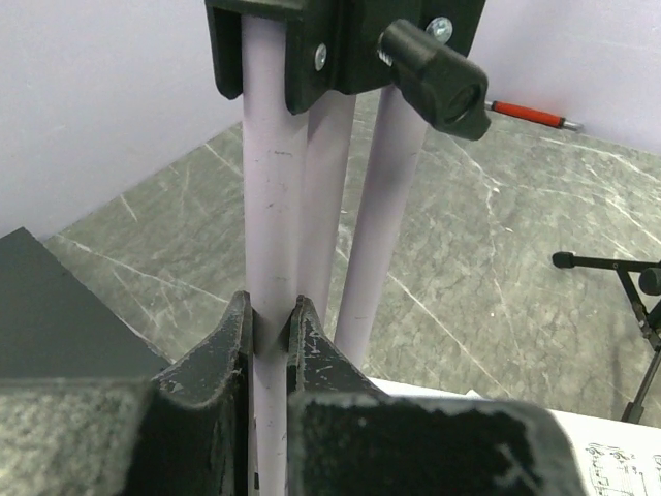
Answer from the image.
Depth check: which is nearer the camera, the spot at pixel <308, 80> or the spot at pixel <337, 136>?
spot at pixel <308, 80>
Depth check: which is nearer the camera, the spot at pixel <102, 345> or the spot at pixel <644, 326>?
spot at pixel <102, 345>
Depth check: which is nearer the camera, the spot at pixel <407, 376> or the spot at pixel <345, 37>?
spot at pixel <345, 37>
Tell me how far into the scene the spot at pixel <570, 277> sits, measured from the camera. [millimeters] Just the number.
466
